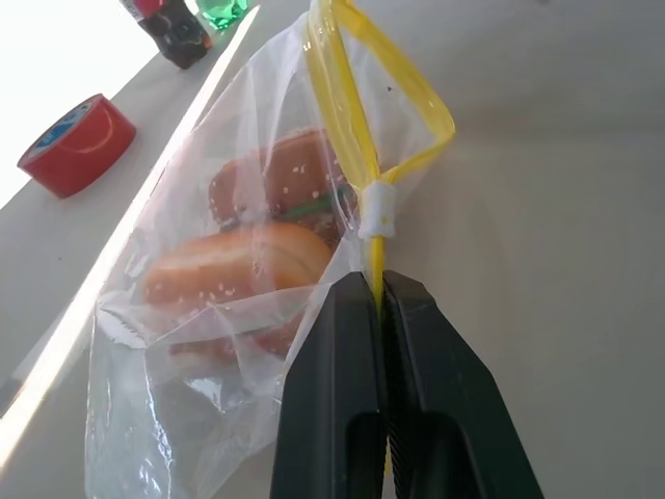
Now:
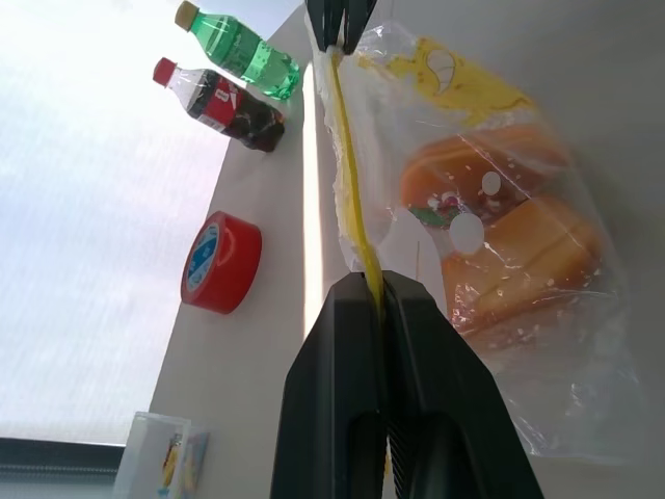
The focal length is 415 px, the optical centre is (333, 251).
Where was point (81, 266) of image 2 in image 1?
out of view
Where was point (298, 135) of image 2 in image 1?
[211, 64]
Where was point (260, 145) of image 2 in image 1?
[176, 57]
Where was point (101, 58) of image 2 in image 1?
out of view
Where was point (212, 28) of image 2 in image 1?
out of view
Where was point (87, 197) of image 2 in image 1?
out of view
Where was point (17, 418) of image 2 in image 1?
out of view
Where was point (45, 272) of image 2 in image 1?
out of view
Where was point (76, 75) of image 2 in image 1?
out of view
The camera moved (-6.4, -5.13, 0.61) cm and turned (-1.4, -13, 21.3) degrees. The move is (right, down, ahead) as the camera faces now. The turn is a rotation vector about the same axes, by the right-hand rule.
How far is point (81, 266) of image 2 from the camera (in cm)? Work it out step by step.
Match in image 1: out of view, so can't triangulate
Estimated depth ~ 76.3 cm
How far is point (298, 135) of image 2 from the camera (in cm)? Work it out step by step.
Match in image 1: (211, 64)
Lens distortion: small
With the camera's turn undone = (211, 64) rotated by (1.4, 13, -21.3) degrees = (248, 101)
Disparity in x = 248 - 298 = -50 px
Pixels from centre = 248 - 333 = -85 px
Depth = (focal length * move right - pixels from centre * move ahead) / disparity = (415 * (-6.4) - (-85) * 0.61) / (-50) = (-2656 - (-51.85)) / (-50) = -2604.15 / (-50) = 52.1 cm
